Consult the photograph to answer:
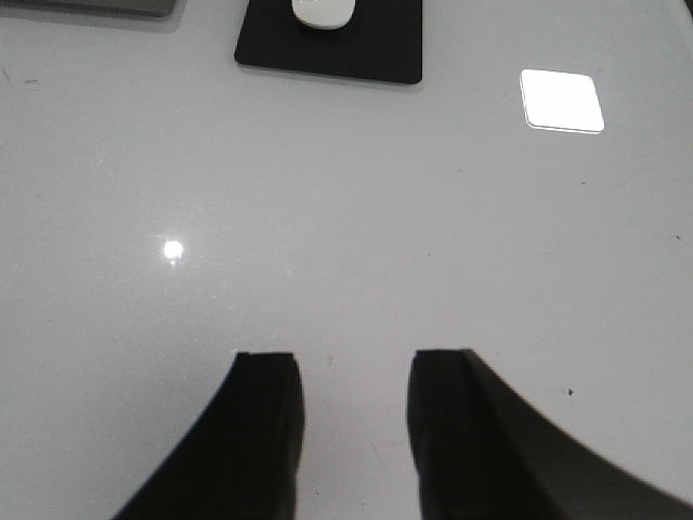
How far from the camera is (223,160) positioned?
1.328 feet

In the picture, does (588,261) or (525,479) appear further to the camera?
(588,261)

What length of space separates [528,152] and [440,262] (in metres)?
0.14

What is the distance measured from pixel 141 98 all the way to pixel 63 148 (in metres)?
0.07

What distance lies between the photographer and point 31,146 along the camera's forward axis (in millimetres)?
396

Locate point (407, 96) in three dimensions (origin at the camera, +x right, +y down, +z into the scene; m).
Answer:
(0.055, -0.128, 0.456)

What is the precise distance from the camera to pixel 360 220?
38.7 cm

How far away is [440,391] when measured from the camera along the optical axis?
0.328 feet

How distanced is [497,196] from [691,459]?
207 mm

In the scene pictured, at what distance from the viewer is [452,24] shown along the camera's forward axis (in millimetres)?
512

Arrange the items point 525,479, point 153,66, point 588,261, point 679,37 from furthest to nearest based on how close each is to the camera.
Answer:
point 679,37 > point 153,66 > point 588,261 > point 525,479

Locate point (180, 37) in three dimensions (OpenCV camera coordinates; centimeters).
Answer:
(-14.3, -18.4, 47.1)

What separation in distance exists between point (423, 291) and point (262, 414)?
27.9 cm

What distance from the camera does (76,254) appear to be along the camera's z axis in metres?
0.35

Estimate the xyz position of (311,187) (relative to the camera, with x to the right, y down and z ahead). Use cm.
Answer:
(-2.4, -4.5, 39.8)

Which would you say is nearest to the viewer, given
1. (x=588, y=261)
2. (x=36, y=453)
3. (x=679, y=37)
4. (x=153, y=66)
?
(x=36, y=453)

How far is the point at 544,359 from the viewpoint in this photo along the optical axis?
34.3 cm

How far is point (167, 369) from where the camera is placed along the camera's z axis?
1.049ft

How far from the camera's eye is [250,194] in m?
0.39

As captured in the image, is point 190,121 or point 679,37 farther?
point 679,37

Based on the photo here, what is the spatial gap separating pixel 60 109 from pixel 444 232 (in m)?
0.31

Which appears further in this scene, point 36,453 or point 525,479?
point 36,453

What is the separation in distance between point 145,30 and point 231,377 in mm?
454
